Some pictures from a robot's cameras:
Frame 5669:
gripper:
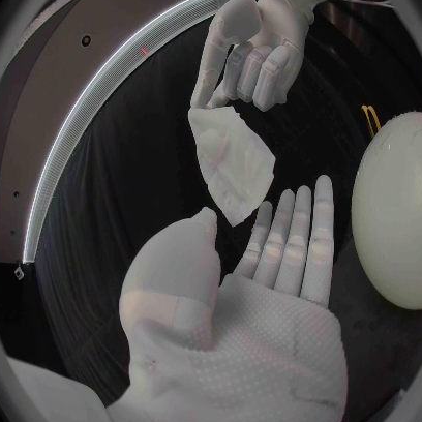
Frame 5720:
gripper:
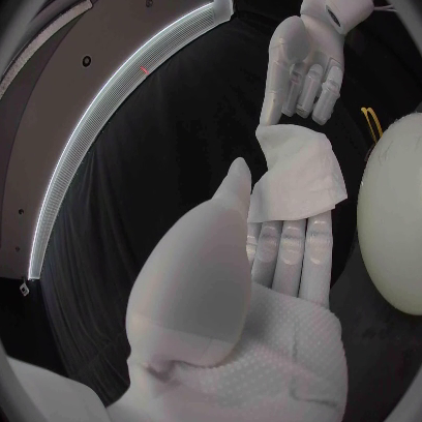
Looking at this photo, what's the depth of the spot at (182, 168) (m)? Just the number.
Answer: 0.698
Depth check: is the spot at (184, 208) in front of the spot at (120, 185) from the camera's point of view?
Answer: Yes
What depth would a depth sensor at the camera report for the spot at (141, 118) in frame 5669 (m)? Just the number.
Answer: 0.775
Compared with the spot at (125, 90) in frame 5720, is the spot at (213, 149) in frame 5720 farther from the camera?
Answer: No
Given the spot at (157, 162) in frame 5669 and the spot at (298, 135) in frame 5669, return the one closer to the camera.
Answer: spot at (298, 135) in frame 5669
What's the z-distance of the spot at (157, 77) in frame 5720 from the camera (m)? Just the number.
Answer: 0.950
